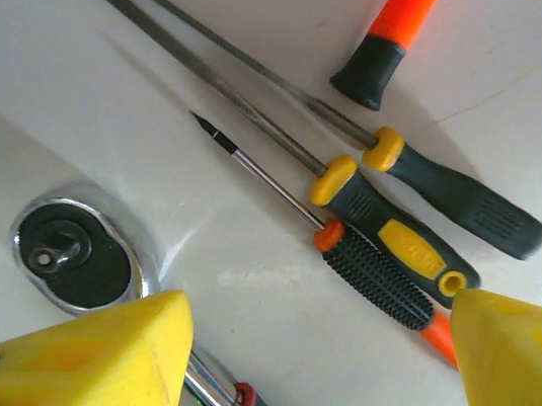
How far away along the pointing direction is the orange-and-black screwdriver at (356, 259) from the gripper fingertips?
0.024 meters
